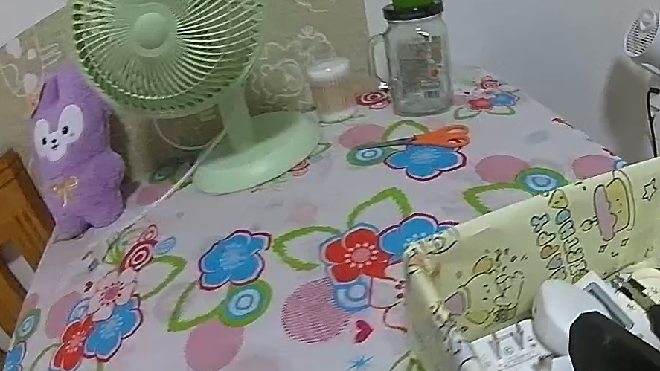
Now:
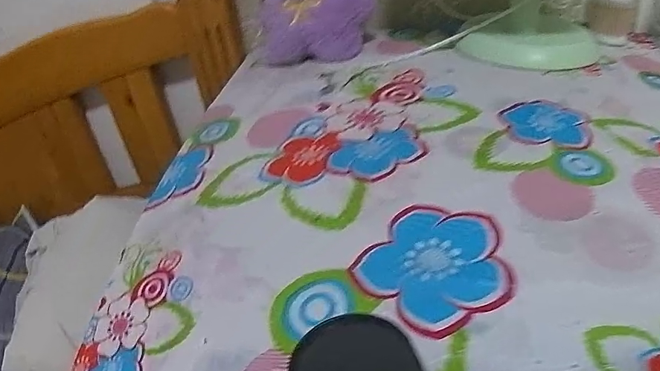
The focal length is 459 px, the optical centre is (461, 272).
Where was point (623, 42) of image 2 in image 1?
[352, 112]
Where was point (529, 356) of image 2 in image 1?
out of view
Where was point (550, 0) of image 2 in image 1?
[281, 93]
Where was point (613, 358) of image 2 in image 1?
out of view
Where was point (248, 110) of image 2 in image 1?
[46, 298]
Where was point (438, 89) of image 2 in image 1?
[165, 243]
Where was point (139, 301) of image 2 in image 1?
out of view
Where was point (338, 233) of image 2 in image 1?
out of view
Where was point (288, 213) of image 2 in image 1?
out of view
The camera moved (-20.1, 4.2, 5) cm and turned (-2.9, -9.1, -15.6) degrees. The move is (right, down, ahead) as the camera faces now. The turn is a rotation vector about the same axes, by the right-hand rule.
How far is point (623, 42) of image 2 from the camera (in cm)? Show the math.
In image 1: (352, 112)
Lens distortion: too large to triangulate
Depth by eye ≈ 51.8 cm
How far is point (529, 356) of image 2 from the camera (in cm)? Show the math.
In image 1: out of view, so can't triangulate
Depth by eye ≈ 20.2 cm
